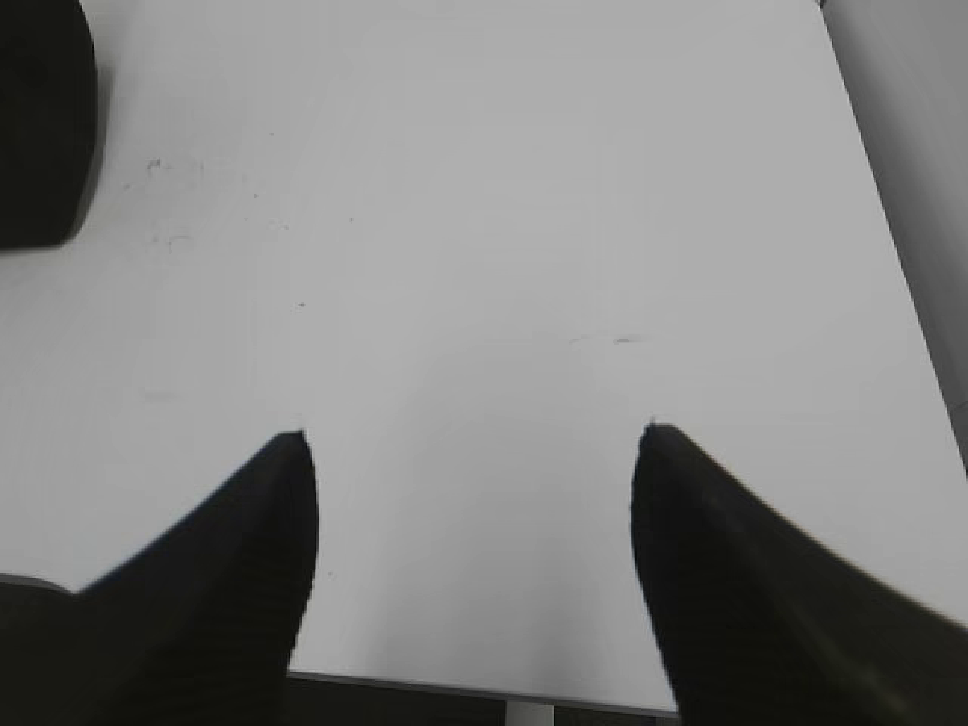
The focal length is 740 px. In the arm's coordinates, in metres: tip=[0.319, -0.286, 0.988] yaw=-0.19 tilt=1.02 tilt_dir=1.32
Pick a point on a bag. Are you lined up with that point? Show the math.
Bag: at (37, 121)
Spot straight below the gripper: (422, 692)
Error right in the image ≈ -0.188 m
Error up in the image ≈ 0.238 m
Image right, in the arm's axes = (cos(yaw), sin(yaw)) = (cos(-0.19), sin(-0.19)) = (0.982, -0.189)
Image up, in the arm's axes = (-sin(yaw), cos(yaw)) = (0.189, 0.982)
Move = error right * image right + error up * image up = -0.188 * (0.982, -0.189) + 0.238 * (0.189, 0.982) = (-0.140, 0.269) m
Target = tip + move = (0.319, -0.286) + (-0.140, 0.269) = (0.179, -0.017) m
Length of the move = sqrt((-0.140)^2 + 0.269^2) = 0.303 m
Lined up (within 0.02 m)? 0.303 >= 0.02, so no
